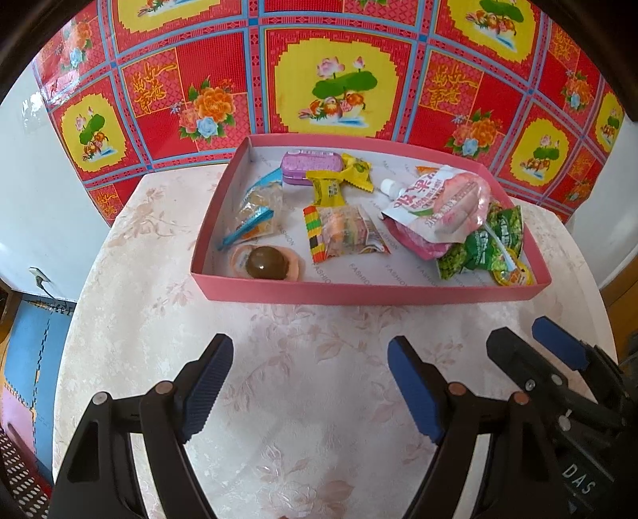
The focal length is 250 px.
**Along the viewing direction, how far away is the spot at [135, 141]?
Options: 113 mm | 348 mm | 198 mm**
198 mm

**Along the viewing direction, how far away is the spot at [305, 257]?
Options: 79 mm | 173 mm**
173 mm

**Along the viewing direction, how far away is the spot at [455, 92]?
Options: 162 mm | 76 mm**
162 mm

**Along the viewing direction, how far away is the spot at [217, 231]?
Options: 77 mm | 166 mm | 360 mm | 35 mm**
166 mm

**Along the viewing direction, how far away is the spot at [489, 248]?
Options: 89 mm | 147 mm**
147 mm

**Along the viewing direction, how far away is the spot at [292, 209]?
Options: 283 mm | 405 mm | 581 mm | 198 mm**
198 mm

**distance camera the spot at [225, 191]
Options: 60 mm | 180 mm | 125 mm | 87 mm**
180 mm

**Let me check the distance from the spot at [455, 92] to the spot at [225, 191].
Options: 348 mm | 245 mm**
245 mm

